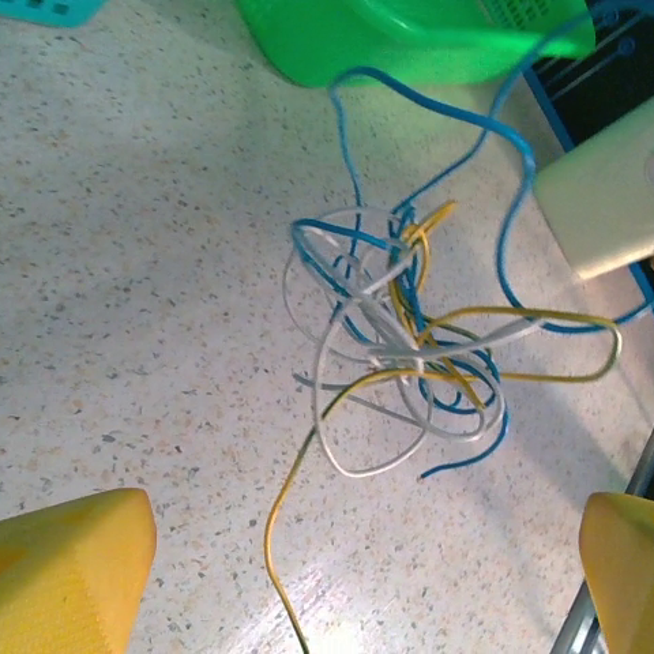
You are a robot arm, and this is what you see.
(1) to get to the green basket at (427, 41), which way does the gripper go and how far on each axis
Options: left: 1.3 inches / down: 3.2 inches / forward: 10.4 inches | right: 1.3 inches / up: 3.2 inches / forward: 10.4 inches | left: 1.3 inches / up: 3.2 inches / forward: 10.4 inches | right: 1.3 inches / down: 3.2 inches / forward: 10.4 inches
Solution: right: 1.3 inches / up: 3.2 inches / forward: 10.4 inches
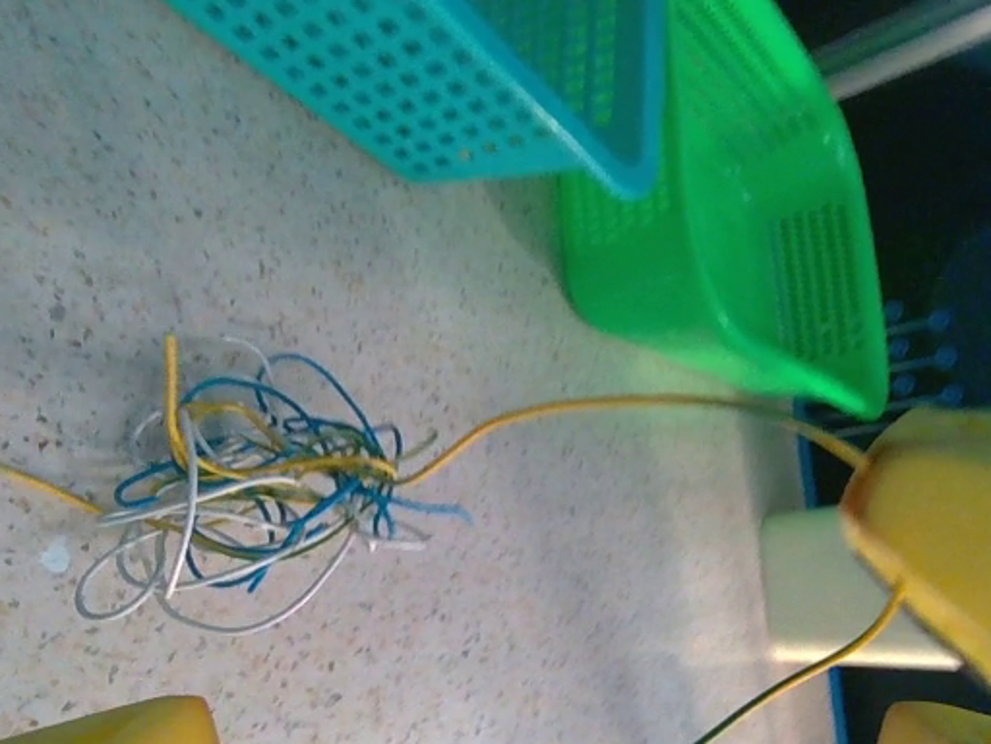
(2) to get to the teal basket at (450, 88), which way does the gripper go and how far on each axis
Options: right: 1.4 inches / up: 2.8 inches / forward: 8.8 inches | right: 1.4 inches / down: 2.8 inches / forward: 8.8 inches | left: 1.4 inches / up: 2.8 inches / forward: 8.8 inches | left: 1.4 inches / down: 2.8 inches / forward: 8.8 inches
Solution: left: 1.4 inches / up: 2.8 inches / forward: 8.8 inches
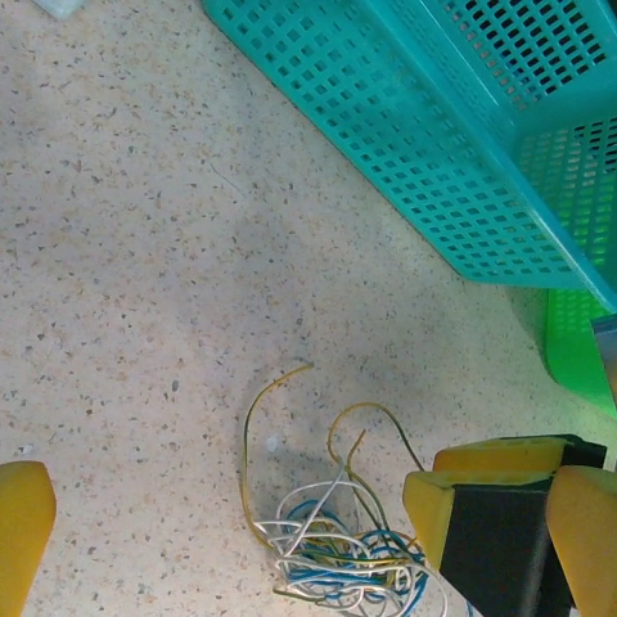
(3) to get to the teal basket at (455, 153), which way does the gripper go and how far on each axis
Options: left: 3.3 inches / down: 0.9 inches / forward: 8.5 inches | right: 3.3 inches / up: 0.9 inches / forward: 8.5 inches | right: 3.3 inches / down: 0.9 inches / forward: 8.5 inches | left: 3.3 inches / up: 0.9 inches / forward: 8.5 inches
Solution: right: 3.3 inches / up: 0.9 inches / forward: 8.5 inches
